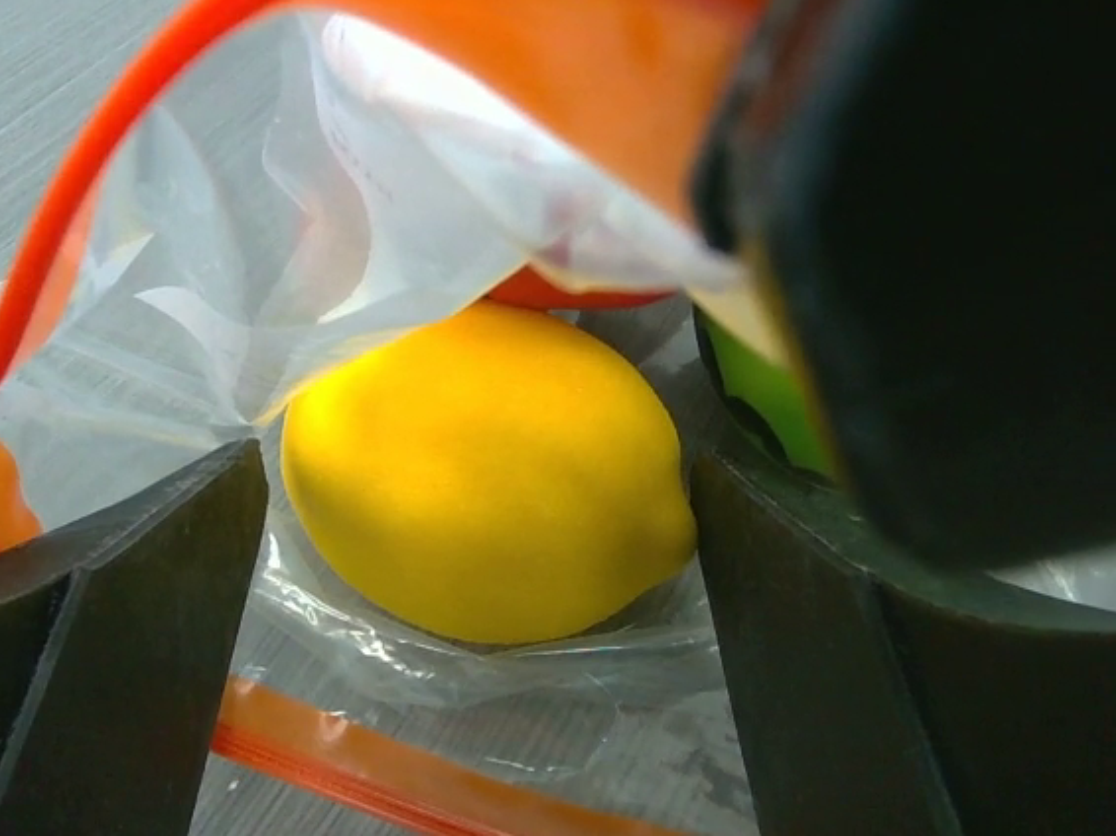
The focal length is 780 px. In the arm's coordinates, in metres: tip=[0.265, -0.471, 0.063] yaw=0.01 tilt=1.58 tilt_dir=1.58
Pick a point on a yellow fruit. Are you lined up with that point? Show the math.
Yellow fruit: pixel (482, 472)
Spot straight below the gripper: (477, 454)
Error right in the picture ≈ 0.001 m
Error up in the picture ≈ -0.005 m
Picture right, in the arm's axes = (cos(yaw), sin(yaw)) = (cos(0.01), sin(0.01)) = (1.000, 0.010)
Picture up, in the arm's axes = (-sin(yaw), cos(yaw)) = (-0.010, 1.000)
Move = error right × picture right + error up × picture up = 0.001 × (1.000, 0.010) + (-0.005) × (-0.010, 1.000) = (0.001, -0.005) m
Target = tip + move = (0.265, -0.471) + (0.001, -0.005) = (0.266, -0.476) m
Distance to move = √(0.001² + (-0.005)²) = 0.005 m
Lined up (within 0.02 m)? 0.005 < 0.02, so yes
